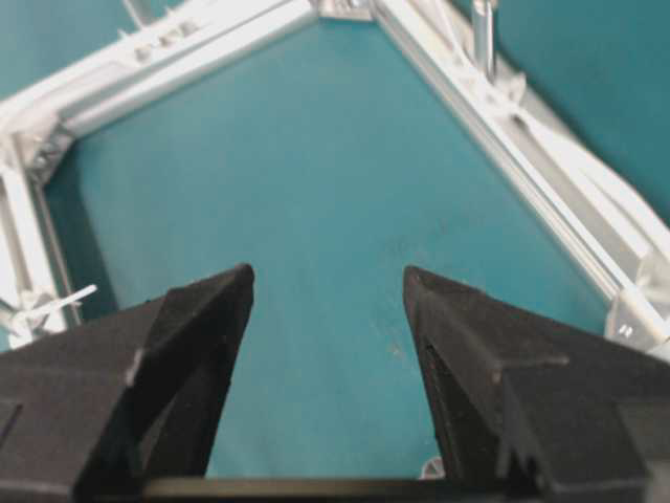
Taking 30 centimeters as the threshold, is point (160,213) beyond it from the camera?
Yes.

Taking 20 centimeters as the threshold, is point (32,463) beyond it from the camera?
No.

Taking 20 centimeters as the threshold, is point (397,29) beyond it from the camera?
Yes.

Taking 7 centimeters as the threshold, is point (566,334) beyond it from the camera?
Yes.

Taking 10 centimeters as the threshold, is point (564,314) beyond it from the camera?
Yes.

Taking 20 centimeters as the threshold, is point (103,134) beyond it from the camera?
Yes.

